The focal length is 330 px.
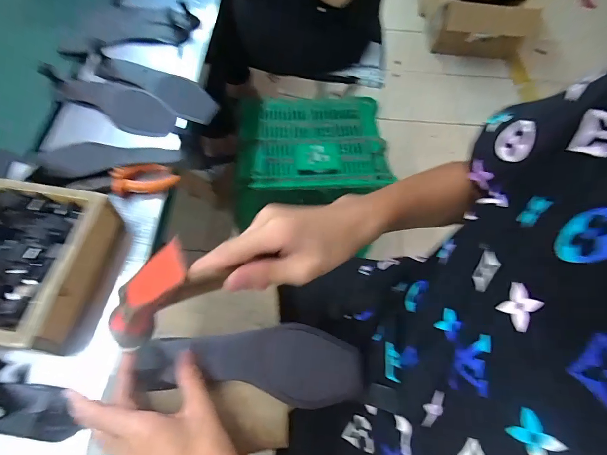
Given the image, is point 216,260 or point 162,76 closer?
point 216,260

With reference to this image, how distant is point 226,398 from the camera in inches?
13.14

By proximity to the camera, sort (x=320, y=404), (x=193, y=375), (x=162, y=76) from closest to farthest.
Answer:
(x=193, y=375), (x=320, y=404), (x=162, y=76)

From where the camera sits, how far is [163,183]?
1.552 feet

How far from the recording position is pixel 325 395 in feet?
1.181

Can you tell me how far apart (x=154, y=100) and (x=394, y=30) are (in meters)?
2.009

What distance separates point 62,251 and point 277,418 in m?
0.302

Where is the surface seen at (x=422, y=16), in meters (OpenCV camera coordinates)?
(0.740, -1.312, 2.053)

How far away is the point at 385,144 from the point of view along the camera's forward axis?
855 mm

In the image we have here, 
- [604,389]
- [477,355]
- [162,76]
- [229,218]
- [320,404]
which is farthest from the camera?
[229,218]

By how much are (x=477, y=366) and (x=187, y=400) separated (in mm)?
246

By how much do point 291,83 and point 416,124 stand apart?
717 mm

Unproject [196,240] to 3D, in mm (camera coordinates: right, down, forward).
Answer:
(-400, 49, 1234)

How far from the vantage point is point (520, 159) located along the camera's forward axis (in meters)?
0.302

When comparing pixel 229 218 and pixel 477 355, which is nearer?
pixel 477 355

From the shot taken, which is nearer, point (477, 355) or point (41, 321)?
point (477, 355)

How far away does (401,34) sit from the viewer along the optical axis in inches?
78.98

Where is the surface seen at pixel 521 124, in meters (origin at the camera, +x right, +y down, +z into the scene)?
(0.202, -0.096, 0.307)

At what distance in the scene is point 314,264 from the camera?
0.877 feet

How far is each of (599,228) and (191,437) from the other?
32.6cm

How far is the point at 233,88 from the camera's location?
48.83 inches

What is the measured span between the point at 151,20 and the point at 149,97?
0.702 ft

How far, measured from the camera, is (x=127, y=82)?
22.79 inches
